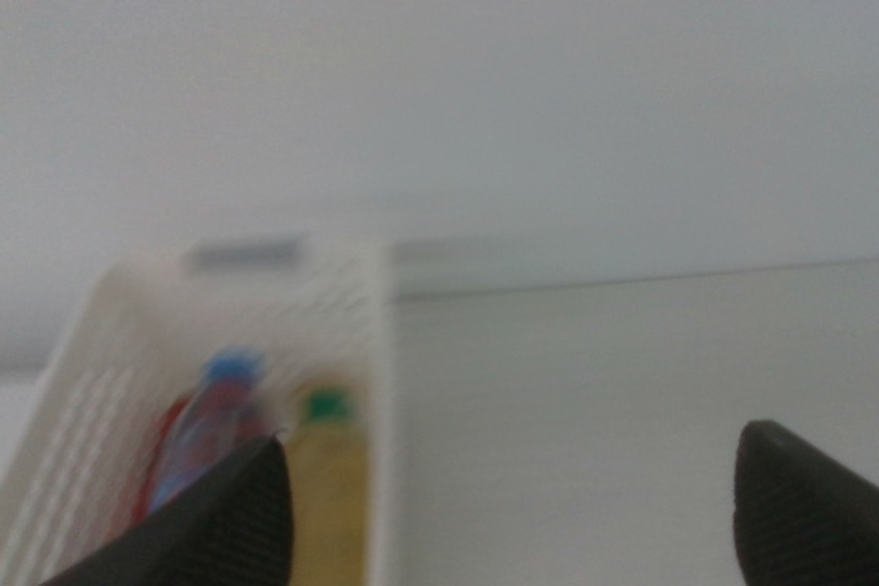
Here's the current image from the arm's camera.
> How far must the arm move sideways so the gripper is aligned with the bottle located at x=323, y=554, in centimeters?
9.7 centimeters to the left
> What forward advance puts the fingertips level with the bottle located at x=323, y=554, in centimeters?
23.7 centimeters
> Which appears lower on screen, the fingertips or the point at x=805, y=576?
the point at x=805, y=576
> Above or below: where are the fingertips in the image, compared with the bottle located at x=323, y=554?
above
